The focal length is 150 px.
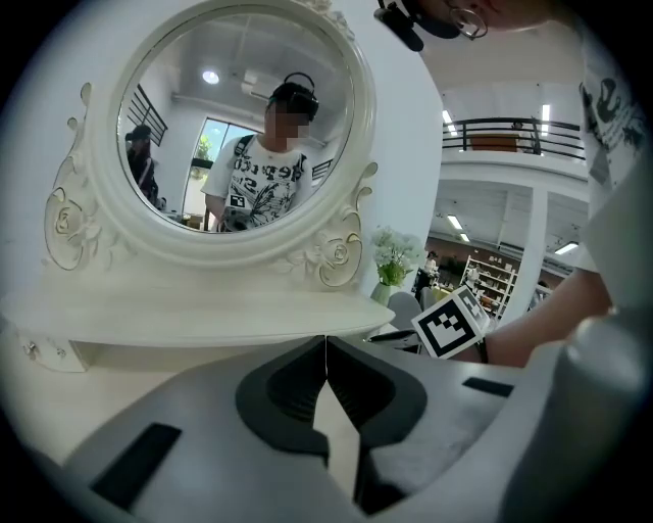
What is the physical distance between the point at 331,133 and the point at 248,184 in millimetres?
205

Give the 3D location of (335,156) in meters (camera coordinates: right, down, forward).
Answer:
(0.017, -0.215, 0.281)

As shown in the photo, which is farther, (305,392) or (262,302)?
(262,302)

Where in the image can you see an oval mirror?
[236, 123]

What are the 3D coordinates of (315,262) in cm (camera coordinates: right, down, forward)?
(-2.3, 0.2, 31.2)

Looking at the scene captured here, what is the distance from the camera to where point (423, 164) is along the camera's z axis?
0.549 m

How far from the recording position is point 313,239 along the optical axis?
29.7 cm

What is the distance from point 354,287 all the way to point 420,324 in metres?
0.228

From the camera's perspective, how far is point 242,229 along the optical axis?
23.4 cm

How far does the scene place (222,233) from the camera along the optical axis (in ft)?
0.700

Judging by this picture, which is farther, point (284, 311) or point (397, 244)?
point (397, 244)

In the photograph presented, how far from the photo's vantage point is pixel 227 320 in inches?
7.16

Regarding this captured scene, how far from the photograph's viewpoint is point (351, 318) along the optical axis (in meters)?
0.270

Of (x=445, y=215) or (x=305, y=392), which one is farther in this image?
(x=445, y=215)

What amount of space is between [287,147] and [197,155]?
0.157 meters

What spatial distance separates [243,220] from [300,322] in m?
0.192

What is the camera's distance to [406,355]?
0.070m

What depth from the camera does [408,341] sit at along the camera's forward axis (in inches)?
8.83
